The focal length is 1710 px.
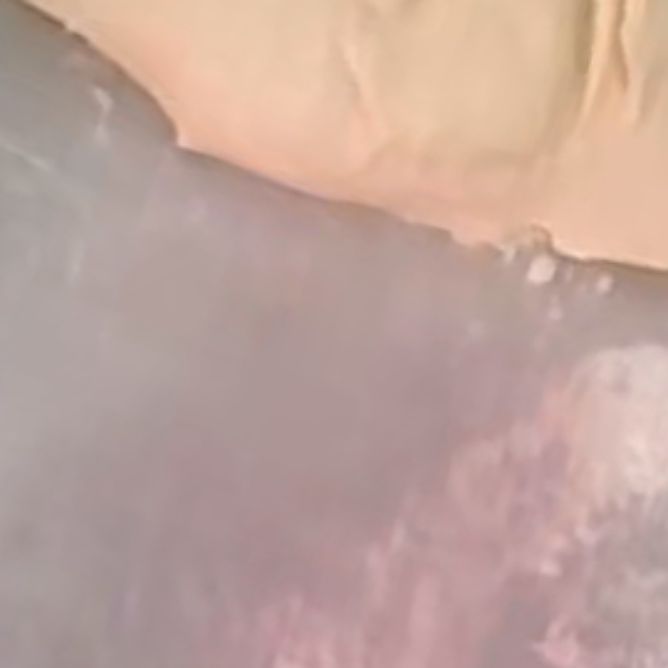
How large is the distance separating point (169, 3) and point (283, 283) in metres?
0.103

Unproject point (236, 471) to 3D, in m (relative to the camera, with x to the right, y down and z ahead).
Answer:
(-0.031, 0.044, 0.551)

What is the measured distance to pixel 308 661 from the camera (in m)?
0.531

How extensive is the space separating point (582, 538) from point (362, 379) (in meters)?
0.088

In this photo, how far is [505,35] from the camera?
56.2 cm

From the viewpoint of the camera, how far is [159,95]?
591 millimetres

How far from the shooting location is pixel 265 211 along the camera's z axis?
23.18 inches

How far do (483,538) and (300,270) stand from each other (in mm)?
109

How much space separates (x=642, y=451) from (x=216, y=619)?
0.151 meters

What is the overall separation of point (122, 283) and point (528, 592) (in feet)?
0.552

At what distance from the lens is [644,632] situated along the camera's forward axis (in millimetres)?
544

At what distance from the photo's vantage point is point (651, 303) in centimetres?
59.8

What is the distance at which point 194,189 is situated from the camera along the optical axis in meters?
0.592

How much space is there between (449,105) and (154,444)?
0.480 feet

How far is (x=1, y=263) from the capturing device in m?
0.575

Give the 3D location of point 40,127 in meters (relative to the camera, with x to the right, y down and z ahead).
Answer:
(-0.104, -0.073, 0.601)

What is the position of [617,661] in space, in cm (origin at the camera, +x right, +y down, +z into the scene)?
(8.8, 10.2, 54.0)

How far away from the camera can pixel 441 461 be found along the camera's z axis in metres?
0.561
